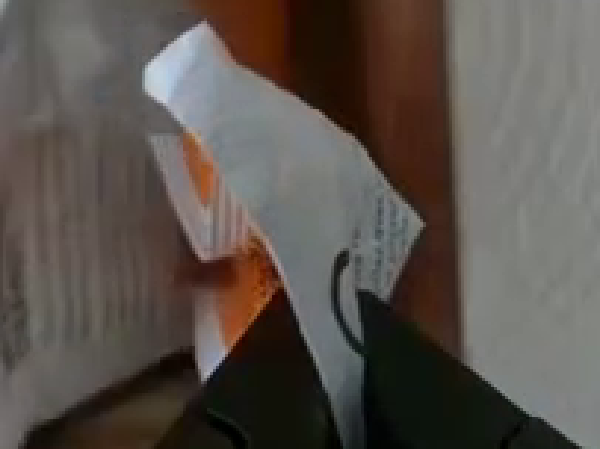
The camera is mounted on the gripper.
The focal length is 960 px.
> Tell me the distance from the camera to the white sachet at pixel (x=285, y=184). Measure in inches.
approx. 4.0 inches
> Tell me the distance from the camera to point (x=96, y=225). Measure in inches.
approx. 5.0 inches
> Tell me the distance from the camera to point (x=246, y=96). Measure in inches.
approx. 4.0 inches
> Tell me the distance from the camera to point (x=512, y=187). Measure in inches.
approx. 7.2 inches
